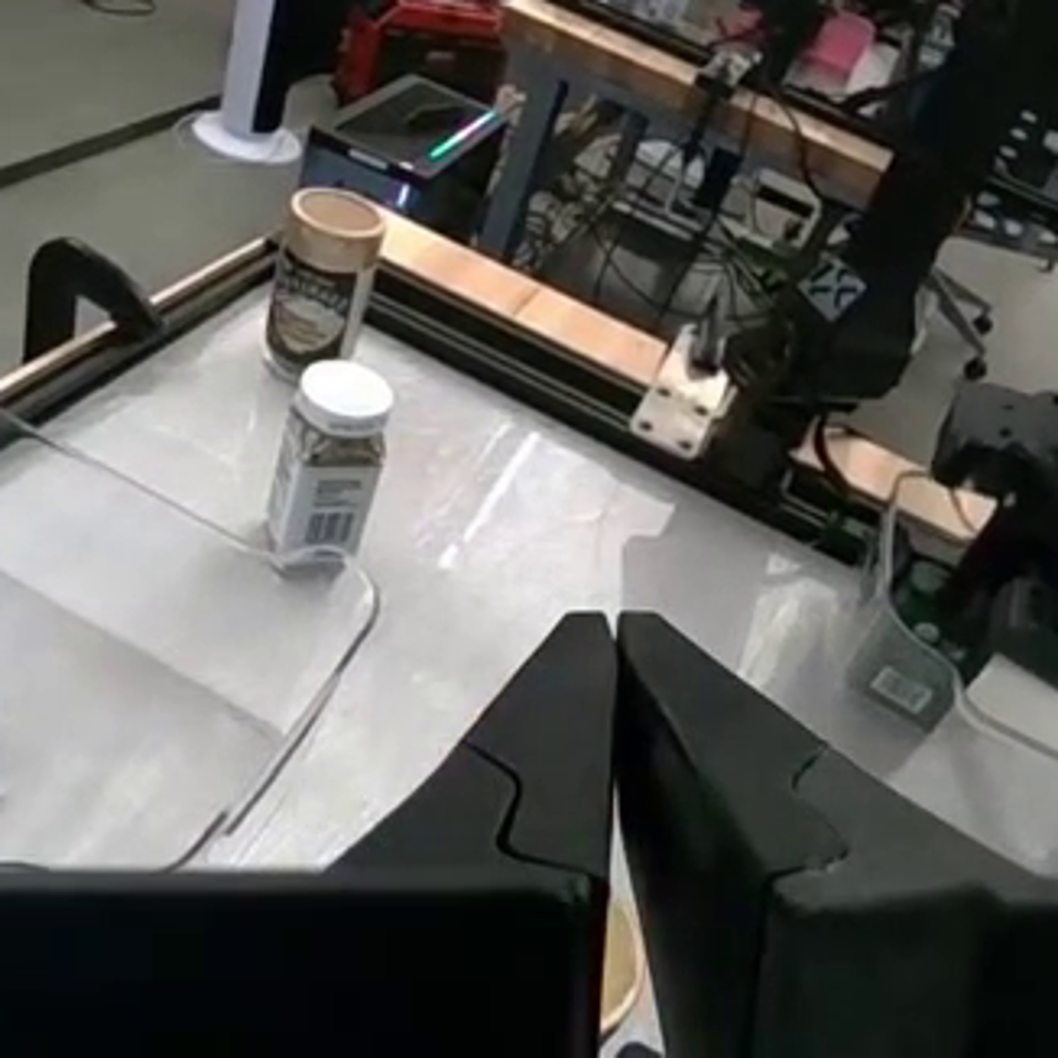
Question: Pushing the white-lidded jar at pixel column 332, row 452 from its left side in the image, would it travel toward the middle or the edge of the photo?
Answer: the middle

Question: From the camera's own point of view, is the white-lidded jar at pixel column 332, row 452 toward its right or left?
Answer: left

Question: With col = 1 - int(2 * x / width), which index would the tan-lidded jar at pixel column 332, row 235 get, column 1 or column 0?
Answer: column 1

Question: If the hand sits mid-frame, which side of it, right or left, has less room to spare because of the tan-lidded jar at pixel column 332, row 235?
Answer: left

